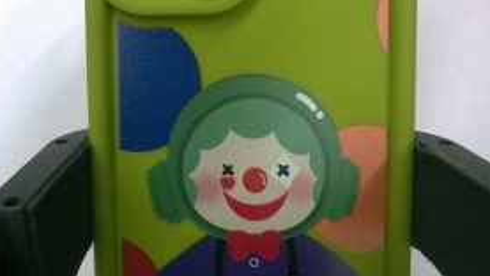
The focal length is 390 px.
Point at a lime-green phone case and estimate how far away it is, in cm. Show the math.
Pixel: (250, 4)
Edges: (91, 123), (411, 123)
Span in pixels = 411 - 91 = 320 px
Actual span ≈ 6.7 cm
Distance from the camera = focal length * actual span / span in pixels = 390 * 6.7 / 320 = 8.2 cm
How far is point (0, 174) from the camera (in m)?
0.164
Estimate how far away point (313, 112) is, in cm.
8.0
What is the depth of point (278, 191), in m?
0.081
